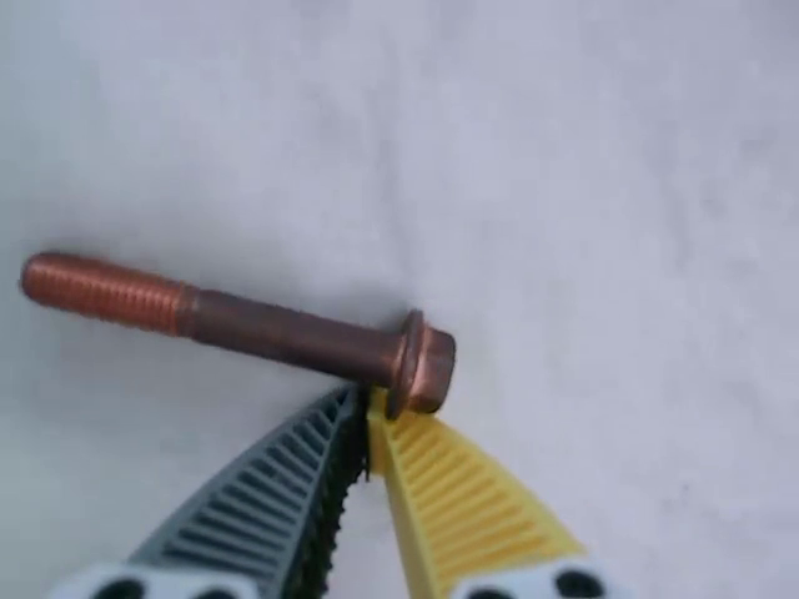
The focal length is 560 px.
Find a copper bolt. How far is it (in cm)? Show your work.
Location: (251, 327)
Edges: (52, 252), (451, 377)
Span in the image = √((451 - 52)² + (377 - 252)²) = 418 px
Physical span ≈ 7.9 cm
Distance = focal length × physical span / span in the image = 560 × 7.9 / 418 = 10.6 cm
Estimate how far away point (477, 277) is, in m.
0.111
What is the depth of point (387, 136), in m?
0.100
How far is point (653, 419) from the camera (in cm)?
12.7
